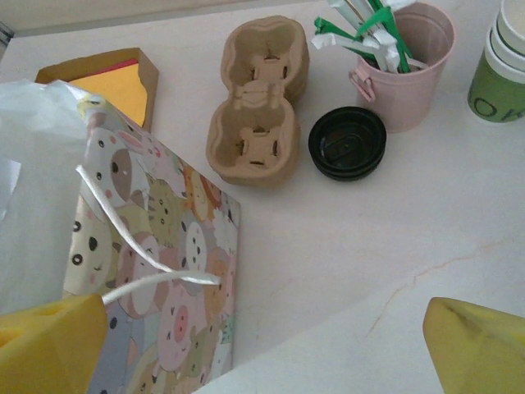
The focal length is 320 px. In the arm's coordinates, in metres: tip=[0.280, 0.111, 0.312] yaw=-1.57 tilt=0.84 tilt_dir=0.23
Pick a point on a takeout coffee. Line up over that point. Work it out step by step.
Takeout coffee: pixel (502, 69)
Spot straight below the gripper: (329, 313)
Error right in the image ≈ 0.179 m
Error up in the image ≈ 0.214 m
Image right, in the arm's axes = (cos(yaw), sin(yaw)) = (cos(-1.57), sin(-1.57)) = (0.001, -1.000)
Image up, in the arm's axes = (-sin(yaw), cos(yaw)) = (1.000, 0.001)
Move = error right × image right + error up × image up = 0.179 × (0.001, -1.000) + 0.214 × (1.000, 0.001) = (0.214, -0.179) m
New position = tip + move = (0.280, 0.111) + (0.214, -0.179) = (0.494, -0.068) m
Distance to move = √(0.214² + (-0.179)²) = 0.279 m
Lined up already (within 0.02 m)? 0.279 ≥ 0.02, so no
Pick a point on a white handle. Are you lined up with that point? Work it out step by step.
White handle: pixel (148, 280)
Spot straight below the gripper: (329, 313)
Error right in the image ≈ -0.090 m
Error up in the image ≈ 0.017 m
Image right, in the arm's axes = (cos(yaw), sin(yaw)) = (cos(-1.57), sin(-1.57)) = (0.001, -1.000)
Image up, in the arm's axes = (-sin(yaw), cos(yaw)) = (1.000, 0.001)
Move = error right × image right + error up × image up = -0.090 × (0.001, -1.000) + 0.017 × (1.000, 0.001) = (0.017, 0.090) m
New position = tip + move = (0.280, 0.111) + (0.017, 0.090) = (0.297, 0.201) m
Distance to move = √(0.017² + 0.090²) = 0.092 m
Lined up (within 0.02 m)? 0.092 ≥ 0.02, so no
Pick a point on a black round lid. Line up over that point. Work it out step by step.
Black round lid: pixel (349, 142)
Spot straight below the gripper: (329, 313)
Error right in the image ≈ 0.038 m
Error up in the image ≈ 0.199 m
Image right, in the arm's axes = (cos(yaw), sin(yaw)) = (cos(-1.57), sin(-1.57)) = (0.001, -1.000)
Image up, in the arm's axes = (-sin(yaw), cos(yaw)) = (1.000, 0.001)
Move = error right × image right + error up × image up = 0.038 × (0.001, -1.000) + 0.199 × (1.000, 0.001) = (0.199, -0.038) m
New position = tip + move = (0.280, 0.111) + (0.199, -0.038) = (0.479, 0.073) m
Distance to move = √(0.199² + (-0.038)²) = 0.203 m
Lined up already (within 0.02 m)? 0.203 ≥ 0.02, so no
